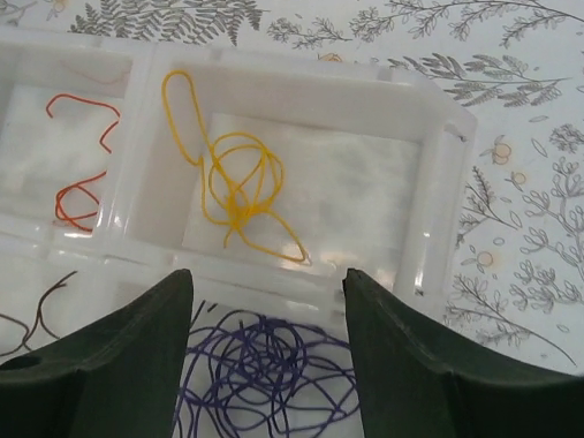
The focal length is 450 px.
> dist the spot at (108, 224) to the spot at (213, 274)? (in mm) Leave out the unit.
64
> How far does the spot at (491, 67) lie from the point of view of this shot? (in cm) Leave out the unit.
29.8
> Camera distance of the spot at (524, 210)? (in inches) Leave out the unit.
11.2
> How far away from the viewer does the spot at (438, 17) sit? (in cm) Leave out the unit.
30.7
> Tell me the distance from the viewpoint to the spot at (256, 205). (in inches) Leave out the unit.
12.0
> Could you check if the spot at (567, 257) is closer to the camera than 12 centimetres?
Nope.
